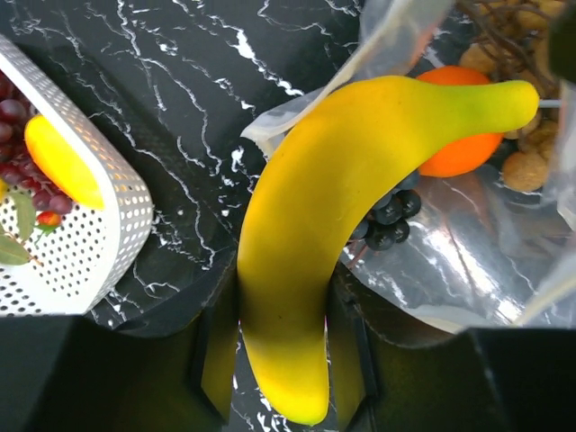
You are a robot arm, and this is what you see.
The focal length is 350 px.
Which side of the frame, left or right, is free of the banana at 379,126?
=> left
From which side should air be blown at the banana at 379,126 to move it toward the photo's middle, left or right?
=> right
